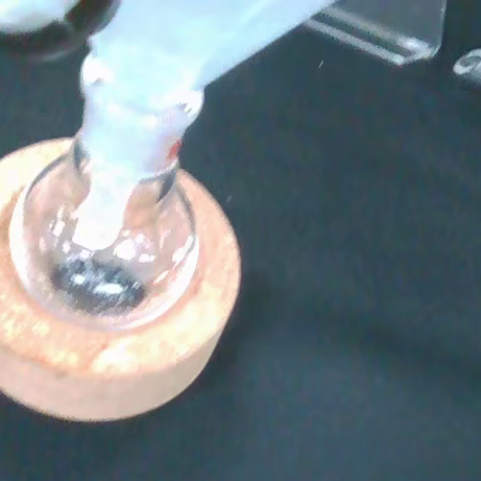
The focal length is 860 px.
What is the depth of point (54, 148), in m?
0.251
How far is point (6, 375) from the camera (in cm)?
23.4
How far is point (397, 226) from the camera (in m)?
0.323
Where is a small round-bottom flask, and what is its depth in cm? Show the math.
Position in the image: (103, 229)
Endpoints: (23, 192), (192, 217)
Size in the image = √((192 - 23)² + (217 - 192)²) = 171 px
Real size ≈ 4.5 cm
Distance from the camera = focal length · real size / size in the image = 860 · 4.5 / 171 = 22.6 cm
